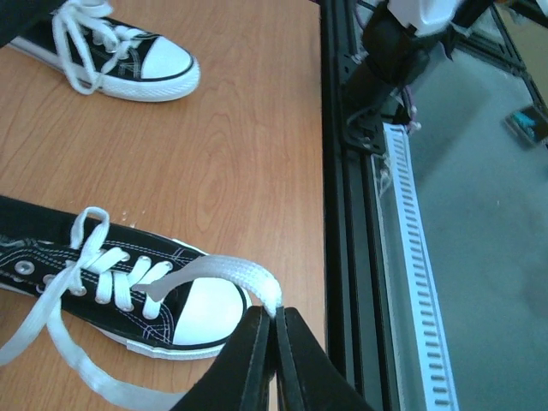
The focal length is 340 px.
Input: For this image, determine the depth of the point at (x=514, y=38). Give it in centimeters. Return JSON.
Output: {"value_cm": 91.5}
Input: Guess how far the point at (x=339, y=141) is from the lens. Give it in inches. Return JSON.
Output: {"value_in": 18.0}
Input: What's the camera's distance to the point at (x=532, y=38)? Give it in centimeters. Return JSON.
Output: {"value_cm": 96.7}
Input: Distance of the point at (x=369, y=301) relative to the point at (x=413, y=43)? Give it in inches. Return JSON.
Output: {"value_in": 11.6}
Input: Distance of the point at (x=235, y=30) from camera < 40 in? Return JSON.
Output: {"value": true}
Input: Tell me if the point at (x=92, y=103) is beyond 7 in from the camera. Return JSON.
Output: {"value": true}
